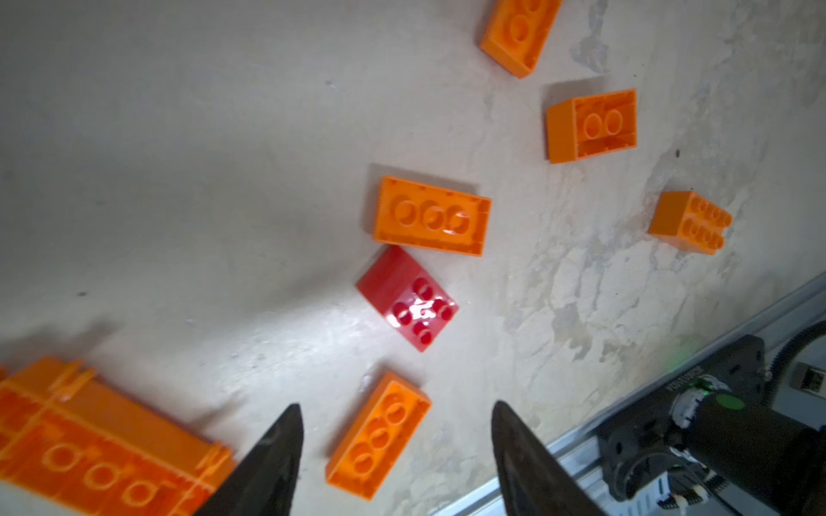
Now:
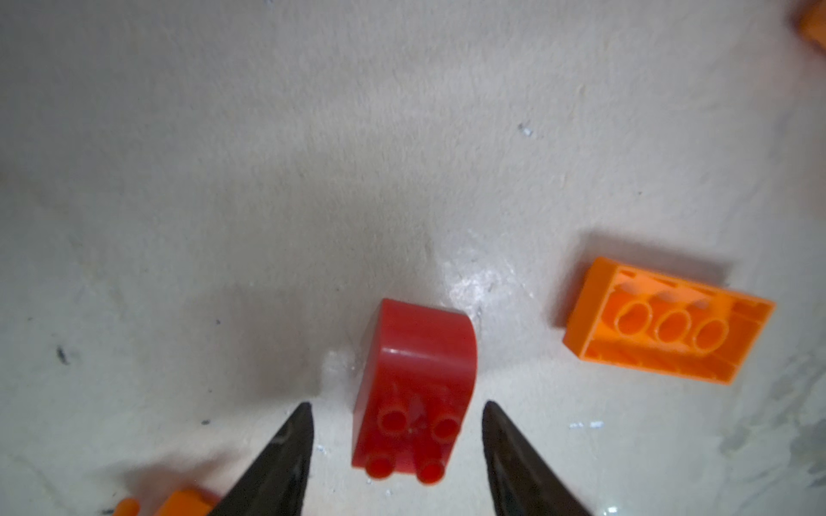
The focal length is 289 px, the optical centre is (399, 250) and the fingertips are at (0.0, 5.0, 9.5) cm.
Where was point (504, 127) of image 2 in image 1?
[317, 82]
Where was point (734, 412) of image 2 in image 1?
[508, 296]
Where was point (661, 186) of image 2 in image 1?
[425, 130]
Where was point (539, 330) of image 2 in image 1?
[359, 234]
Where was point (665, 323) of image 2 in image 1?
[429, 216]
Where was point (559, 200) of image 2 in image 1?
[359, 132]
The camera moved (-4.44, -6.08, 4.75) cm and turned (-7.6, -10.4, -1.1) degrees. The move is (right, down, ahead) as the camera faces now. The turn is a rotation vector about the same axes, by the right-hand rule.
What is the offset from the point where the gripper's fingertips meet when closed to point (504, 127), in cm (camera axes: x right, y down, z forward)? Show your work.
Match in image 1: (317, 82)
Lens distortion: small
Corrected for the turn = (317, 82) rotated by (7.6, 10.4, 1.1) degrees = (370, 32)
Parallax in x = 370 - 504 = -134 px
Pixels from centre = 370 - 399 = -29 px
Depth = (focal length * move right - pixels from centre * move ahead) / parallax = (289 * (-4.44) - (-29) * 4.75) / (-134) = (-1283.16 - (-137.75)) / (-134) = -1145.41 / (-134) = 8.5 cm
Right of the camera ~ 3.1 cm
Down from the camera ~ -3.4 cm
Offset = (right, down, depth) - fingertips = (3.1, -3.4, 8.5) - (0.0, 5.0, 9.5) = (3.1, -8.4, -1.0) cm
If I closed now, would that point be between the fingertips? no
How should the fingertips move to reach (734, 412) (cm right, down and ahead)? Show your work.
Match in image 1: (508, 296)
Lens distortion: small
Corrected for the turn = (508, 296) rotated by (7.6, 10.4, 1.1) degrees = (570, 262)
Parallax in x = 570 - 734 = -164 px
Pixels from centre = 570 - 399 = 171 px
Depth = (focal length * move right - pixels from centre * move ahead) / parallax = (289 * (-4.44) - 171 * 4.75) / (-164) = (-1283.16 - 812.25) / (-164) = -2095.41 / (-164) = 12.8 cm
Right of the camera ~ 14.9 cm
Down from the camera ~ 6.8 cm
Offset = (right, down, depth) - fingertips = (14.9, 6.8, 12.8) - (0.0, 5.0, 9.5) = (14.9, 1.8, 3.3) cm
If I closed now, would that point be between the fingertips? no
